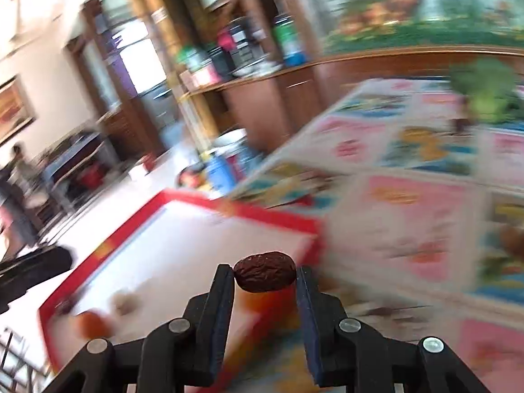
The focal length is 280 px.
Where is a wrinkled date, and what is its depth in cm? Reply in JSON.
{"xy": [271, 270], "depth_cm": 11.6}
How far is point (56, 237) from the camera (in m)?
2.547
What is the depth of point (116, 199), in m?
2.774
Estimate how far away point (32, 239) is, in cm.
238.9
